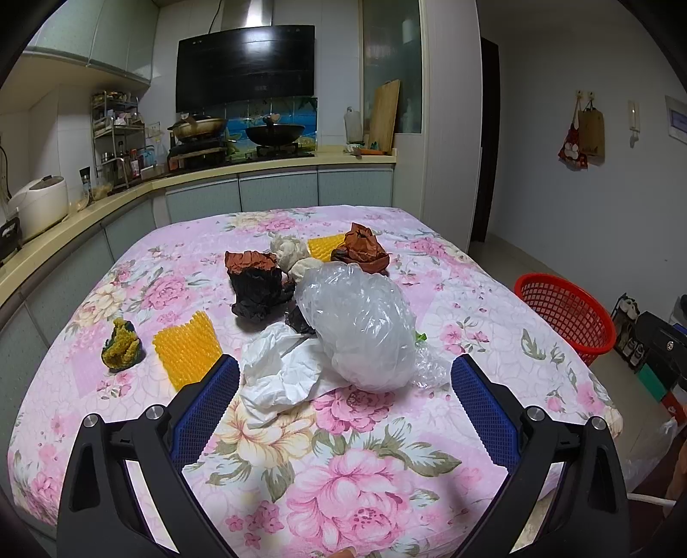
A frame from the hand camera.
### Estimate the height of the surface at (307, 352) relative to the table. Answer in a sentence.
Its height is 0.7 in.

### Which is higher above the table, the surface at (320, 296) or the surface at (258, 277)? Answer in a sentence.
It's the surface at (320, 296).

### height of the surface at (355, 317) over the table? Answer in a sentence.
Its height is 2.7 in.

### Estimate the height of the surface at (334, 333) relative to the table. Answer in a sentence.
Its height is 2.3 in.

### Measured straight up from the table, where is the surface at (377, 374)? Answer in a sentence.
It's 1.4 in up.

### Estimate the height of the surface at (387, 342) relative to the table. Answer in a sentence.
Its height is 2.2 in.

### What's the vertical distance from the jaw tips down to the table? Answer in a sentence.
The drop is 2.8 in.

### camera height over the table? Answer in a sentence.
It's 6.6 in up.

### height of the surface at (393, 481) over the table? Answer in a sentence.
It's 0.0 in up.

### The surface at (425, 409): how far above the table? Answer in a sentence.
Its height is 0.0 in.

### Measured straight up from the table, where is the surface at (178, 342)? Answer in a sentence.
It's 0.6 in up.

